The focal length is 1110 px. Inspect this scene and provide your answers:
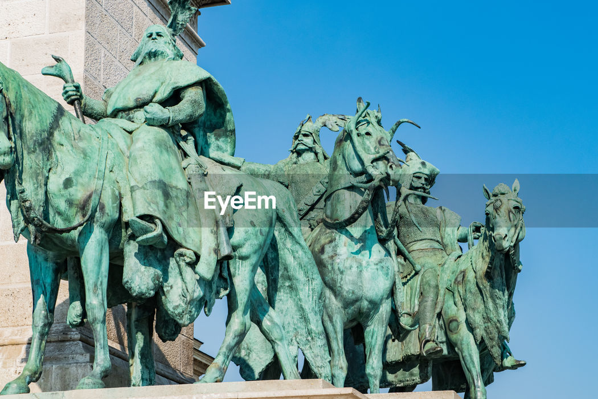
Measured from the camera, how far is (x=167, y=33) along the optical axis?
1056 centimetres

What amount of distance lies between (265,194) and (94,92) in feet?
9.83

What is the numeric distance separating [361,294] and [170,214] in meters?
2.63

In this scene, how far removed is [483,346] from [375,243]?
1.99 metres

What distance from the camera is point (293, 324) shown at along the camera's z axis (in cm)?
1023

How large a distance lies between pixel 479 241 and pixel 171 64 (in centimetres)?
397

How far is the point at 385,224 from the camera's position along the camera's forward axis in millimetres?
11111

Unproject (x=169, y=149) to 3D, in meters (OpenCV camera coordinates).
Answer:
(-1.10, -0.42, 9.48)

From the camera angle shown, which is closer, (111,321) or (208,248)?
(208,248)

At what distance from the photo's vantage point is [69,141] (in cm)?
893

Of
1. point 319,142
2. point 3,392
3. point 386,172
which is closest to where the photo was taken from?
point 3,392

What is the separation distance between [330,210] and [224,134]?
4.77ft

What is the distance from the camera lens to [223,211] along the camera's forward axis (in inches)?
368

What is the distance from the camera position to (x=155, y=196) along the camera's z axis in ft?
29.5

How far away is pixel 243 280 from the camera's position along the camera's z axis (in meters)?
9.39

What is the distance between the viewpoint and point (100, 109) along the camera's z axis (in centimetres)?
1025

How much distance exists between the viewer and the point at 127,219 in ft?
29.4

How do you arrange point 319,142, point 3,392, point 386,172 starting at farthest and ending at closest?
point 319,142
point 386,172
point 3,392

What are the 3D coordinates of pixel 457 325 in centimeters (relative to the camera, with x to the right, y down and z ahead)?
(171, 136, 1207)

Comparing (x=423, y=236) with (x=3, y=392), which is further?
(x=423, y=236)

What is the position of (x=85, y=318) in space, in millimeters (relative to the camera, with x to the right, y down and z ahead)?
(-1769, 985, 9237)

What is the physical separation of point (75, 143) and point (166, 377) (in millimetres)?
3575
